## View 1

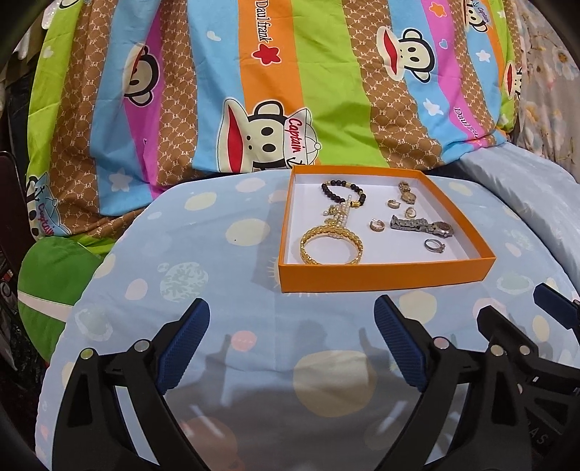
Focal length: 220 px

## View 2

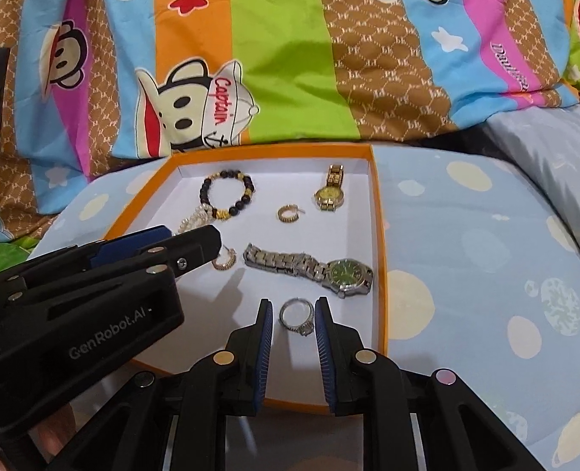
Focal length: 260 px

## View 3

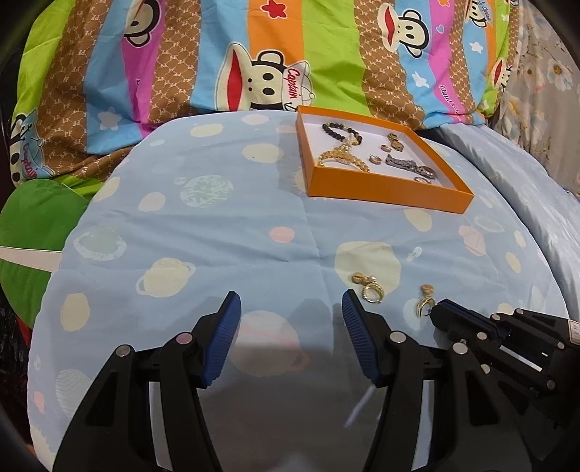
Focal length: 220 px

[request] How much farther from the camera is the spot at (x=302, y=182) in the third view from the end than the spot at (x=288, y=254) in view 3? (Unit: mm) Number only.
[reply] 172
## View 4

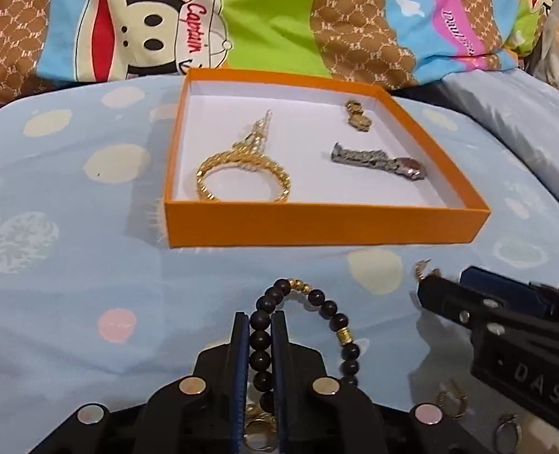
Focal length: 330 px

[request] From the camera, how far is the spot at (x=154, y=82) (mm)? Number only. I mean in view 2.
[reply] 321
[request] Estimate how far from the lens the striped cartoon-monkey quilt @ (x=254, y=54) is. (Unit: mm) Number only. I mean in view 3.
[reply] 346
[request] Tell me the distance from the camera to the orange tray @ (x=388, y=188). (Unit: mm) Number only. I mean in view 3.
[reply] 194
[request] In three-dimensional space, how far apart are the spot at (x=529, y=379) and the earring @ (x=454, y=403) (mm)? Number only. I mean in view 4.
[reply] 69
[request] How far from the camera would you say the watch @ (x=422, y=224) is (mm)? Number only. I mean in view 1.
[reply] 225
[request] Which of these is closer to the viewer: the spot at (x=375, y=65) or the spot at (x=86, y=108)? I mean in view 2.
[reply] spot at (x=375, y=65)
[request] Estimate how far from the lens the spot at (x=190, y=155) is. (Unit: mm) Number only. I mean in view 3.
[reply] 241
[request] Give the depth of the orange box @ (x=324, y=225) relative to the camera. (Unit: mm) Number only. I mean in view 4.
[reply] 177
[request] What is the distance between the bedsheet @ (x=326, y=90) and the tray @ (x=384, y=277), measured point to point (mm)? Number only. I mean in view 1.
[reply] 429
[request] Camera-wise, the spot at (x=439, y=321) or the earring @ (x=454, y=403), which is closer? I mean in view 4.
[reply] earring @ (x=454, y=403)
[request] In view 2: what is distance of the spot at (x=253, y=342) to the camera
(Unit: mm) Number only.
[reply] 85
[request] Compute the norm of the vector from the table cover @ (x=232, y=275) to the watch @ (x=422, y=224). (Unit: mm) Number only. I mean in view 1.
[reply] 213
